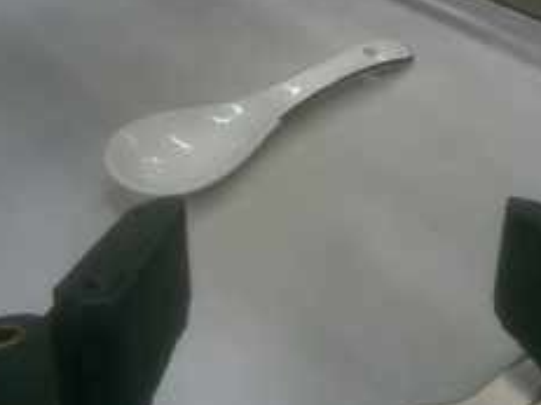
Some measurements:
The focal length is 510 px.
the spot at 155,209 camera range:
9.3 cm
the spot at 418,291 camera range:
17.1 cm
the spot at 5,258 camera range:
20.8 cm
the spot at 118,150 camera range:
19.6 cm
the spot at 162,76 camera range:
24.3 cm
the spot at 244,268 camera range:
18.7 cm
